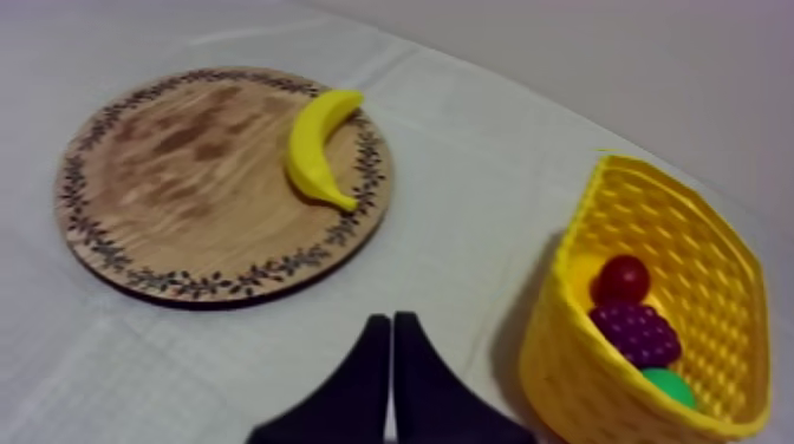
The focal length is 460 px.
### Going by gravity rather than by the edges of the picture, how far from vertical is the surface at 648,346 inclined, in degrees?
65 deg

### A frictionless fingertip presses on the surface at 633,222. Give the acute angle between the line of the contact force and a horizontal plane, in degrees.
7 deg

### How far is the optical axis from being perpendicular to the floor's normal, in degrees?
45 deg

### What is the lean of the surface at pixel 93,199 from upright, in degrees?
85 deg

